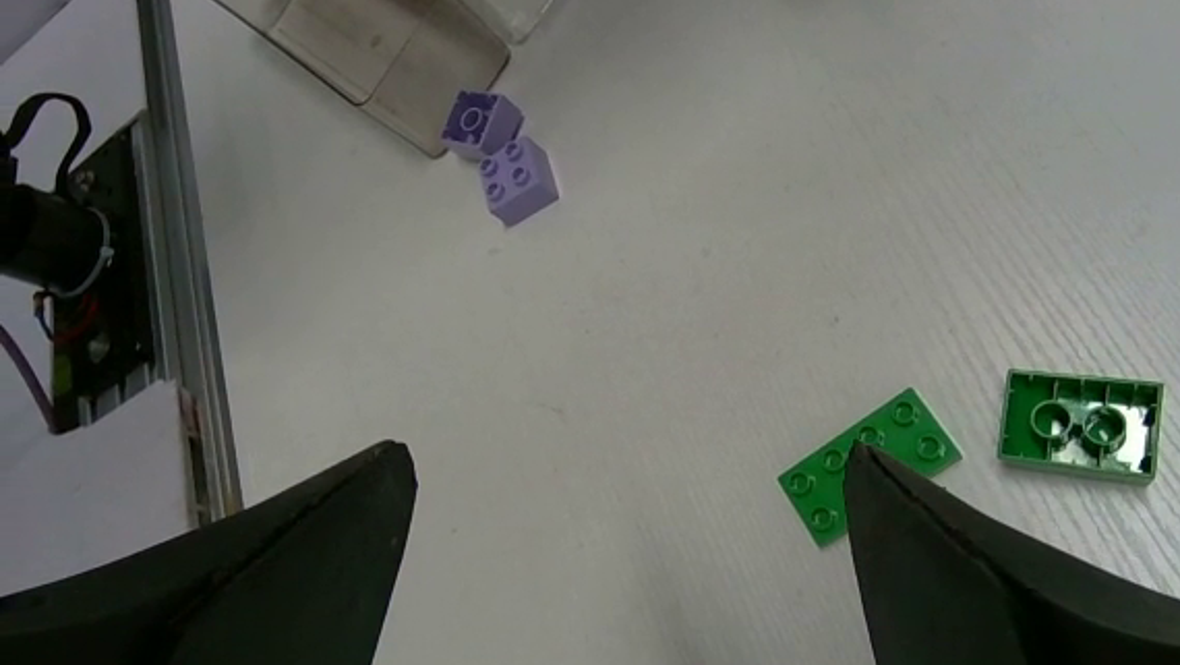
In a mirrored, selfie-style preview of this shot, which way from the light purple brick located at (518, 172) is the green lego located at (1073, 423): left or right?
Left.
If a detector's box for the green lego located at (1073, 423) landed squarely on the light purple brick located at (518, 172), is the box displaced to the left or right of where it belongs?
Left.
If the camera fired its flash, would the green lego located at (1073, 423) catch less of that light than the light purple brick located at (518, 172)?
No.
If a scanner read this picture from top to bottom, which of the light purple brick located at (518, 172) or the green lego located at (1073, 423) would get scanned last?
The green lego.
